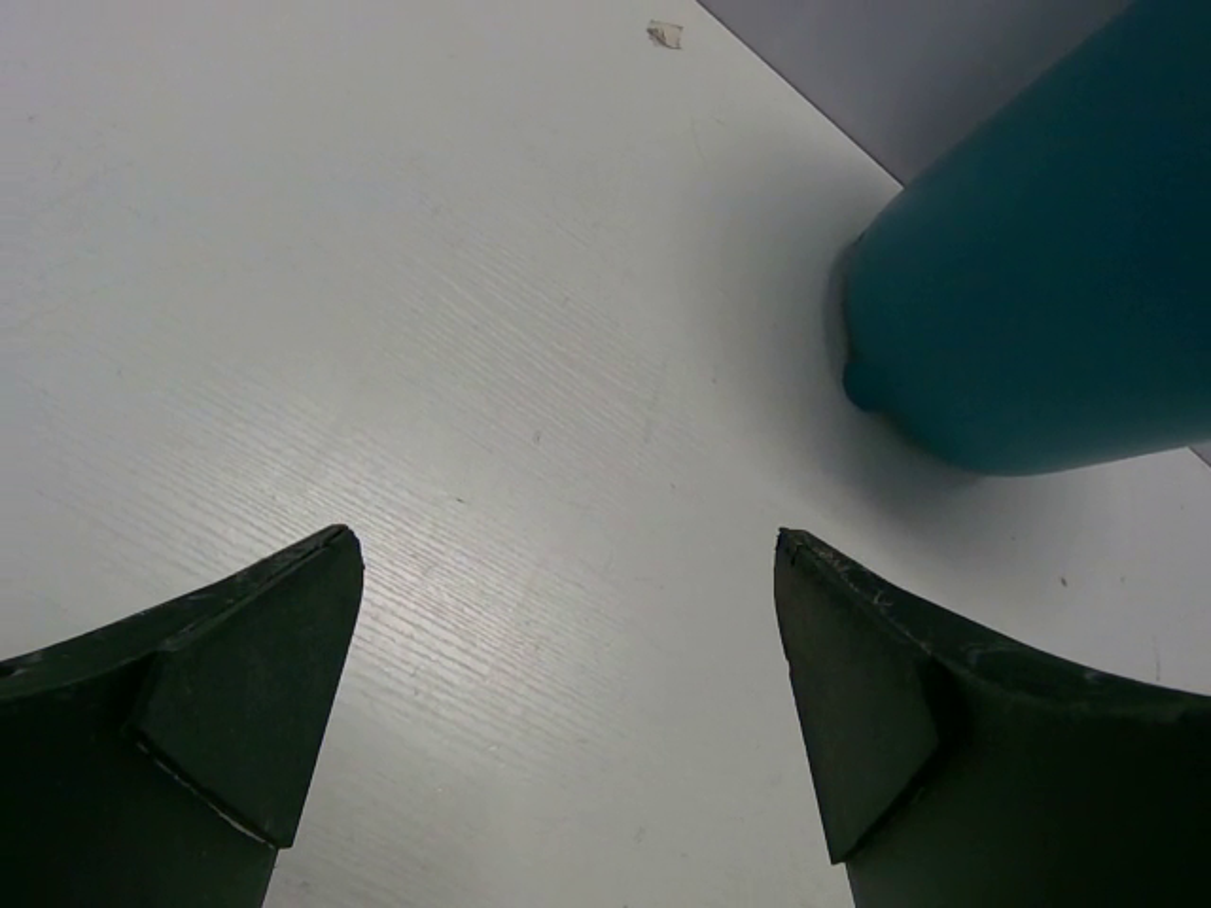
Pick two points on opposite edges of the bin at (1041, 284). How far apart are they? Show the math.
True size ≈ 20.6 cm
Edge pixels: (1026, 89), (1026, 473)
Apparent size = 473 - 89 = 384 px
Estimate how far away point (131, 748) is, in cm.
7.7
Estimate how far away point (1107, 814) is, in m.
0.055
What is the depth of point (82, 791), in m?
0.069
